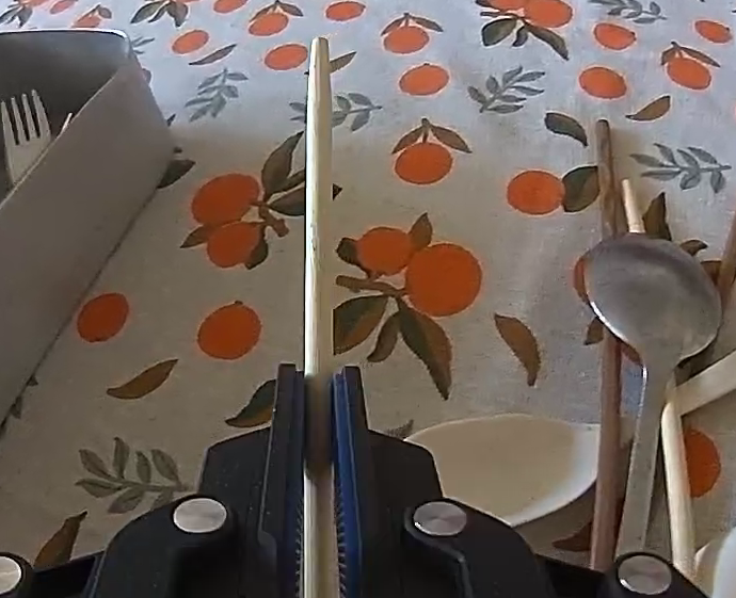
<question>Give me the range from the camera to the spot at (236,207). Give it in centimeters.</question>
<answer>23.8 centimeters</answer>
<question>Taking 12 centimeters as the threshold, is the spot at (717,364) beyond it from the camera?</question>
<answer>Yes</answer>
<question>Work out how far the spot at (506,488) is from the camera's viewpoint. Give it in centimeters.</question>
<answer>16.0 centimeters</answer>
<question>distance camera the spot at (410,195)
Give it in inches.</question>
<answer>9.0 inches</answer>
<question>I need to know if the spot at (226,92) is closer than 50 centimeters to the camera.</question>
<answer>Yes</answer>
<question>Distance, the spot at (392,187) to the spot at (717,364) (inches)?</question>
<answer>5.0 inches</answer>
